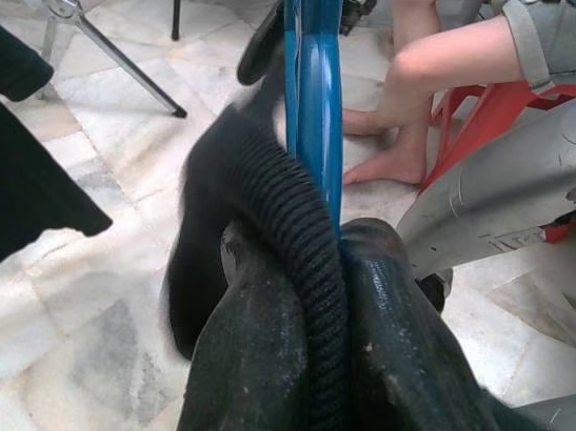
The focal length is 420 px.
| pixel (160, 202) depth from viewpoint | 39.0 in |
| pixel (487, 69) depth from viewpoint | 27.6 in |
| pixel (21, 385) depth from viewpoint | 30.5 in |
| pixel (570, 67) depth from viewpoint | 25.9 in |
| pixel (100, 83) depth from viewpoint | 46.4 in |
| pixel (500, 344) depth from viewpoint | 35.1 in |
